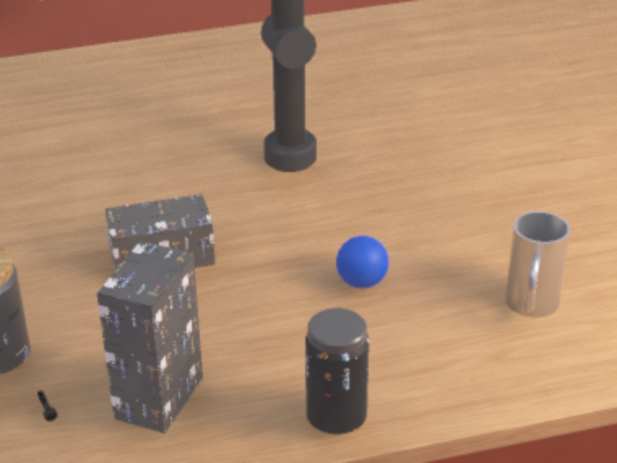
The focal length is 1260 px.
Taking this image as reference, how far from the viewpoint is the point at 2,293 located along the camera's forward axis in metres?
1.406

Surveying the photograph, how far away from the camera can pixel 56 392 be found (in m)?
1.444

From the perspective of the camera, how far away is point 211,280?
1615mm

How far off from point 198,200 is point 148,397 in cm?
36.1

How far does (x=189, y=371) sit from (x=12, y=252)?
1.259 ft

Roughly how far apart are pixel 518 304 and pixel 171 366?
449 millimetres

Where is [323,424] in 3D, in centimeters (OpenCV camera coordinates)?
(1.7, 21.1, 137.4)

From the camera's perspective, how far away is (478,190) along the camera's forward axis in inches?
70.00

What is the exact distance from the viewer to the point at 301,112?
1.787 metres

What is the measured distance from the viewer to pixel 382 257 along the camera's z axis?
1.566 metres

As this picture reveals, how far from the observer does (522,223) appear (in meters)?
1.537

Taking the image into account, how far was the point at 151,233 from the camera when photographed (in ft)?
5.210

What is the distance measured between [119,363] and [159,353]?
0.053m

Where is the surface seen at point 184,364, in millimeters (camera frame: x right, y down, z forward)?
(-139, 149, 1399)
